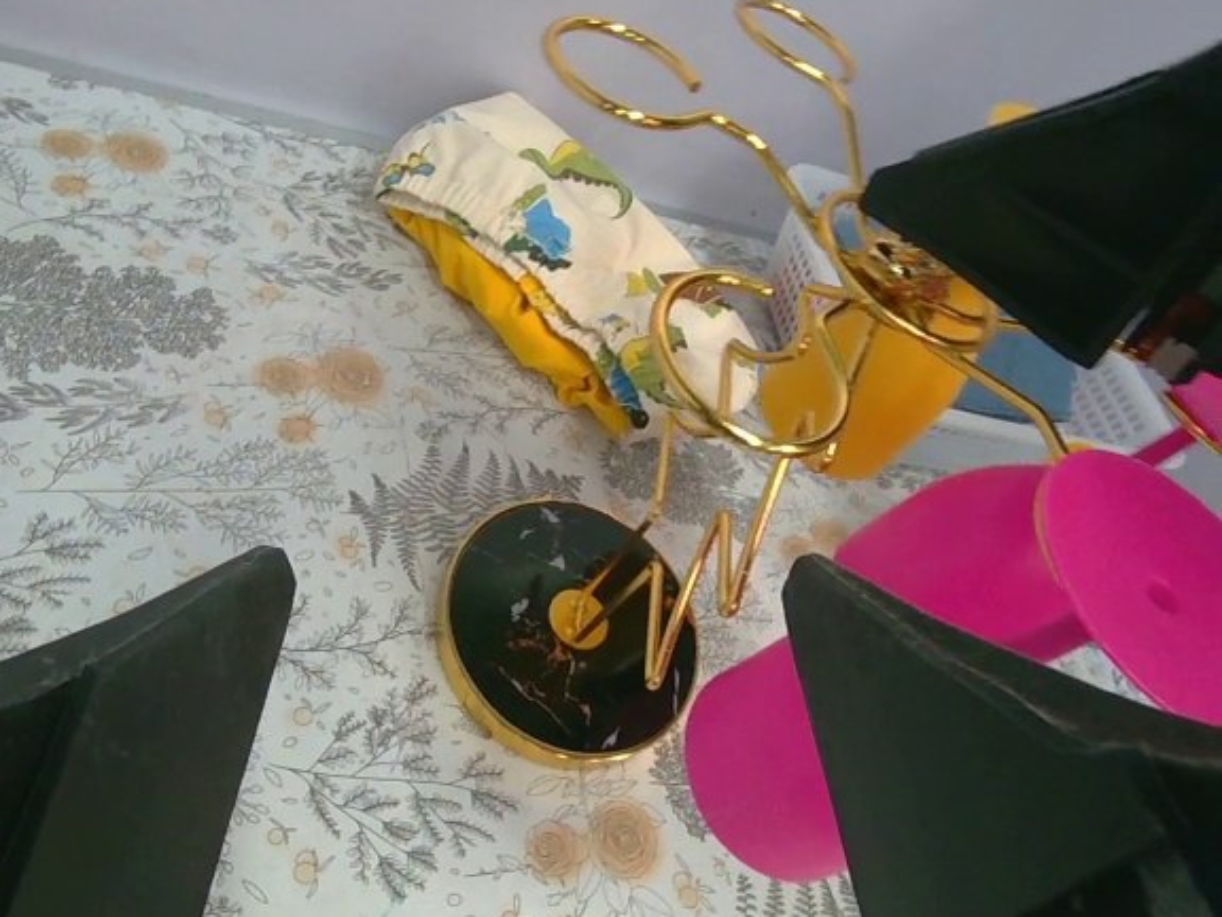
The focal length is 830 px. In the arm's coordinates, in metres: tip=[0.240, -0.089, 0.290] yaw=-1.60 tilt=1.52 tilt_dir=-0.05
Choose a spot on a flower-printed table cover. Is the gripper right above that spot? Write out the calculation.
Flower-printed table cover: pixel (158, 347)
Where the gripper would land: (292, 863)
Gap right in the image ≈ -0.125 m
Gap up in the image ≈ 0.264 m
Image right, in the arm's axes = (cos(yaw), sin(yaw)) = (cos(-1.60), sin(-1.60)) = (-0.029, -1.000)
Image up, in the arm's axes = (-sin(yaw), cos(yaw)) = (1.000, -0.029)
Move = gap right · image right + gap up · image up = -0.125 · (-0.029, -1.000) + 0.264 · (1.000, -0.029) = (0.268, 0.117) m
Target = tip + move = (0.240, -0.089) + (0.268, 0.117) = (0.508, 0.028) m
Distance to move = √(0.268² + 0.117²) = 0.292 m
Lined up (within 0.02 m)? 0.292 ≥ 0.02, so no
